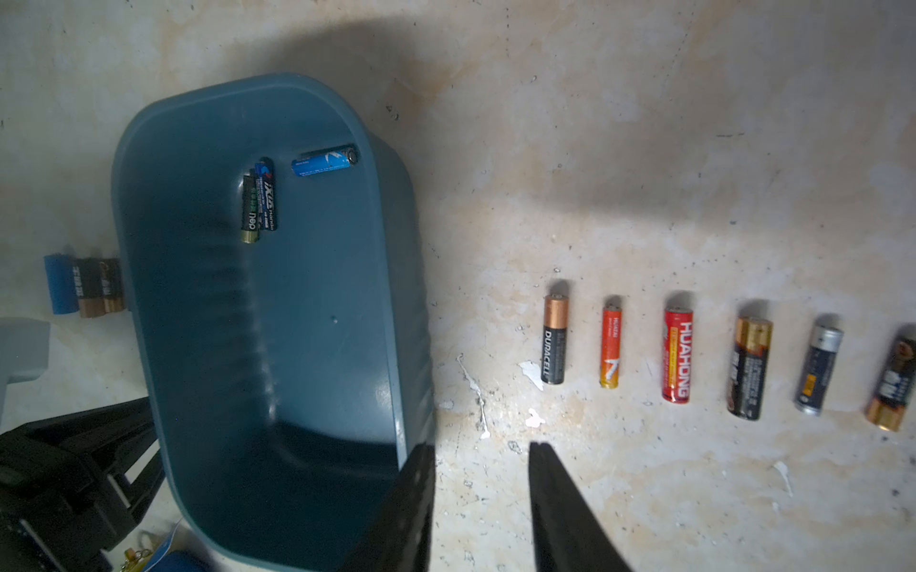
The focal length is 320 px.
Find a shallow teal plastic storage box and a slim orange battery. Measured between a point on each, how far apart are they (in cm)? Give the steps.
Shallow teal plastic storage box: pixel (284, 338), depth ≈ 23.9 cm
Slim orange battery: pixel (612, 311), depth ≈ 17.8 cm
Gap in the image plane ≈ 21.7 cm
Depth gap = 23.9 - 17.8 = 6.1 cm
Total distance = √(gap in the image plane² + depth gap²) = √(21.7² + 6.1²) = 22.5 cm
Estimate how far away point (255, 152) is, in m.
0.212
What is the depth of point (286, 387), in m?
0.244
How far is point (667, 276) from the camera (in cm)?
17.8
